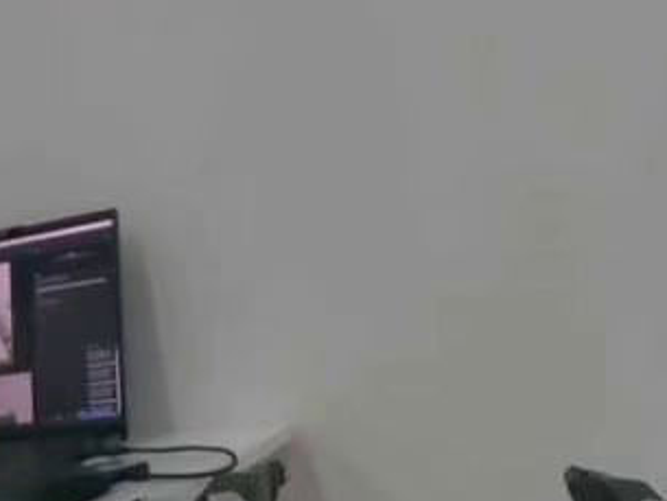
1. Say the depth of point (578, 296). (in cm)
66.4
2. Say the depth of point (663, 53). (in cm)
64.3
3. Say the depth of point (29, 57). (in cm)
92.4
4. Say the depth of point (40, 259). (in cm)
87.8
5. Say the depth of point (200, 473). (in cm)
60.1
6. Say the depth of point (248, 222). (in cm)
80.2
